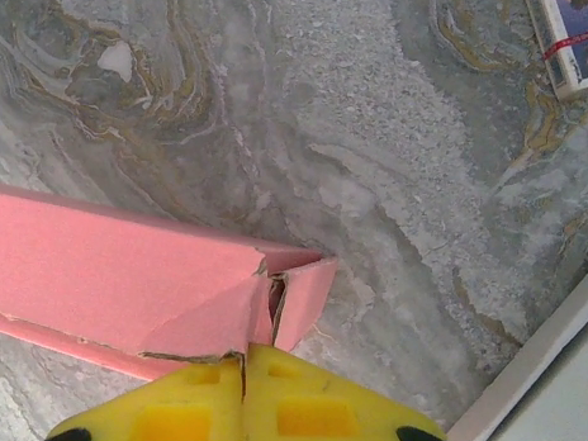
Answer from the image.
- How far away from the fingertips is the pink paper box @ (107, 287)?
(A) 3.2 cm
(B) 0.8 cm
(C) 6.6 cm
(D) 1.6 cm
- A
